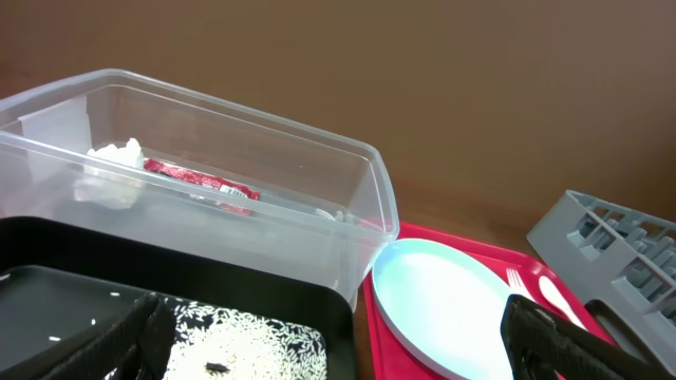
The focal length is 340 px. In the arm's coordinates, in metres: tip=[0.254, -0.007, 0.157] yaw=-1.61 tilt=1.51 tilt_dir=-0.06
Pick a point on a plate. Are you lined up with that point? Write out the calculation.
Plate: at (442, 295)
Where the gripper would land if it went straight down: below the picture
Error right in the picture ≈ 0.175 m
Error up in the picture ≈ 0.204 m
Picture right, in the arm's axes = (cos(yaw), sin(yaw)) = (cos(-1.61), sin(-1.61)) = (-0.039, -0.999)
Picture up, in the arm's axes = (-sin(yaw), cos(yaw)) = (0.999, -0.039)
Move = error right × picture right + error up × picture up = 0.175 × (-0.039, -0.999) + 0.204 × (0.999, -0.039) = (0.197, -0.183) m
New position = tip + move = (0.254, -0.007) + (0.197, -0.183) = (0.451, -0.190) m
Distance to move = √(0.197² + (-0.183)²) = 0.269 m
Lined up (within 0.02 m)? 0.269 ≥ 0.02, so no
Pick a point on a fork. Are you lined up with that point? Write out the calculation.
Fork: at (514, 281)
Where the gripper would land if it went straight down: below the picture
Error right in the picture ≈ 0.292 m
Error up in the picture ≈ 0.258 m
Picture right, in the arm's axes = (cos(yaw), sin(yaw)) = (cos(-1.61), sin(-1.61)) = (-0.039, -0.999)
Picture up, in the arm's axes = (-sin(yaw), cos(yaw)) = (0.999, -0.039)
Move = error right × picture right + error up × picture up = 0.292 × (-0.039, -0.999) + 0.258 × (0.999, -0.039) = (0.246, -0.302) m
New position = tip + move = (0.254, -0.007) + (0.246, -0.302) = (0.500, -0.309) m
Distance to move = √(0.246² + (-0.302)²) = 0.390 m
Lined up (within 0.02 m)? 0.390 ≥ 0.02, so no
